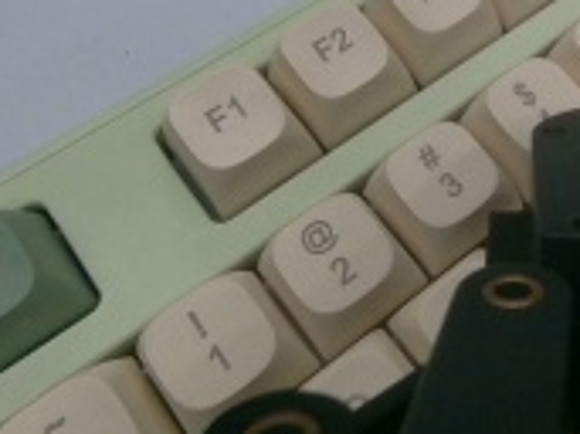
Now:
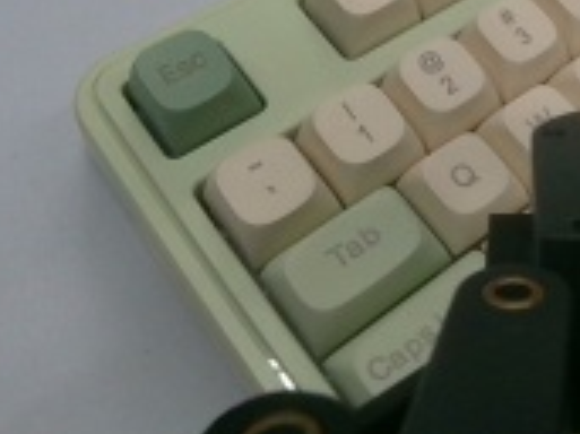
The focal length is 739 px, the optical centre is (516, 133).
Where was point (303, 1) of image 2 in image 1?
[160, 136]
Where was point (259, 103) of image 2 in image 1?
[90, 296]
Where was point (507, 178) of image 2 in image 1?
hidden
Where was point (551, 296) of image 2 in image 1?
on the gripper
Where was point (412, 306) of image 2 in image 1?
out of view
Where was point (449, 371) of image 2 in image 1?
on the gripper
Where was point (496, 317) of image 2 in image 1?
on the gripper
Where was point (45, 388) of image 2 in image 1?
out of view
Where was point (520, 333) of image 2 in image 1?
on the gripper
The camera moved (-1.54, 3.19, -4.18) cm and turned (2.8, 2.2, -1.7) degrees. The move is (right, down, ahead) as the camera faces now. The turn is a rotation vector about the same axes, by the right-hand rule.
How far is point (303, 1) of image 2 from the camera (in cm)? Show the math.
Same point in image 1: (160, 136)
Lens distortion: small
With the camera's turn undone = (160, 136) rotated by (-2.8, -2.2, 1.7) degrees = (123, 161)
Shift in x = 123 - 303 = -180 px
Pixels from centre = 123 - 516 = -393 px
Depth = (focal length * move right - pixels from centre * move ahead) / shift = (739 * (-1.54) - (-393) * (-4.18)) / (-180) = (-1138.06 - 1642.74) / (-180) = -2780.8 / (-180) = 15.4 cm
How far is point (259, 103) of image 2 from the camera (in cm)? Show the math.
Same point in image 1: (90, 296)
Lens distortion: small
With the camera's turn undone = (90, 296) rotated by (-2.8, -2.2, 1.7) degrees = (41, 325)
Shift in y = 325 - 103 = 222 px
Pixels from centre = 325 - 133 = 192 px
Depth = (focal length * move down - pixels from centre * move ahead) / shift = (739 * 3.19 - 192 * (-4.18)) / 222 = (2357.41 - (-802.56)) / 222 = 3159.97 / 222 = 14.2 cm
